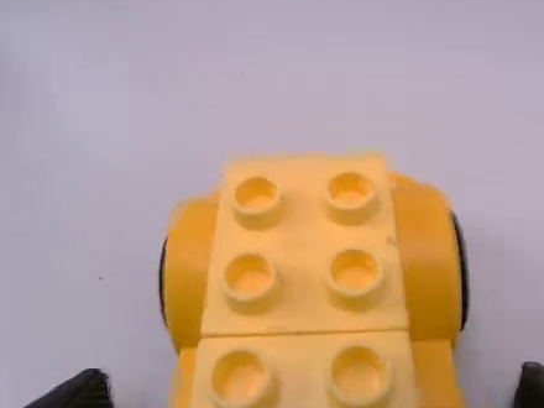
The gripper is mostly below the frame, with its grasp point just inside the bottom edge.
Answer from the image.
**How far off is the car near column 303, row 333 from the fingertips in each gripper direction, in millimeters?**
Left 1 mm; up 25 mm; back 12 mm.

